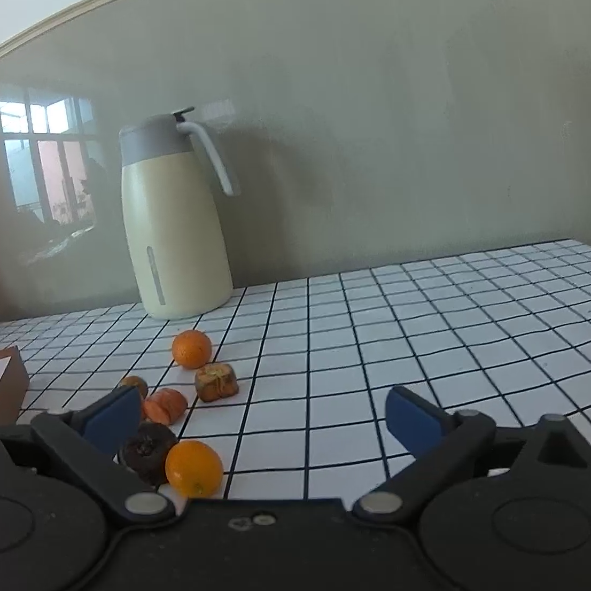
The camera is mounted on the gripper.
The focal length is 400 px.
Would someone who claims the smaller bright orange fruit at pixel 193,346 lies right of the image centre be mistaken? Yes
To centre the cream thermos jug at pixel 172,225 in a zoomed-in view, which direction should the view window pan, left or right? Left
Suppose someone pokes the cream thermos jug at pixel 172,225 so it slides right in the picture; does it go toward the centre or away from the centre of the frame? Toward the centre
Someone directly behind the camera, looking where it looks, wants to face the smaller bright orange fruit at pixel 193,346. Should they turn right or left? Left
